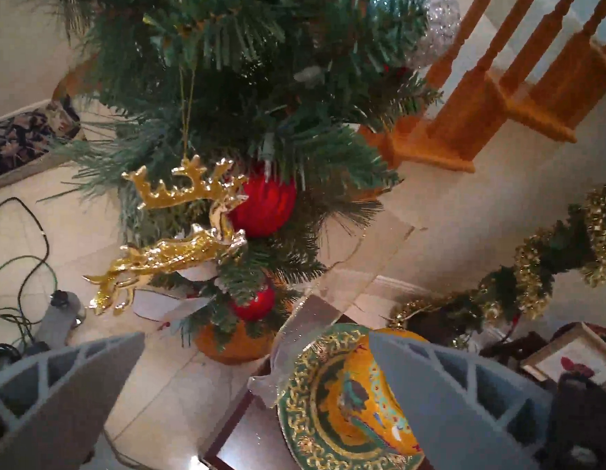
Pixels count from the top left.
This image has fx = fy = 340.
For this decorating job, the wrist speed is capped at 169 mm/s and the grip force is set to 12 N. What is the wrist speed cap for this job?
169 mm/s
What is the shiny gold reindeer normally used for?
Decorating a Christmas tree
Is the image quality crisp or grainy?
Grainy
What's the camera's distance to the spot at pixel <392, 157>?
840 mm.
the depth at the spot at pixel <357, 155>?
229 mm.
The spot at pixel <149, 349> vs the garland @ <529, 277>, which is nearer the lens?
The garland @ <529, 277>.
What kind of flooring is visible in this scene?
Light-coloured tiles
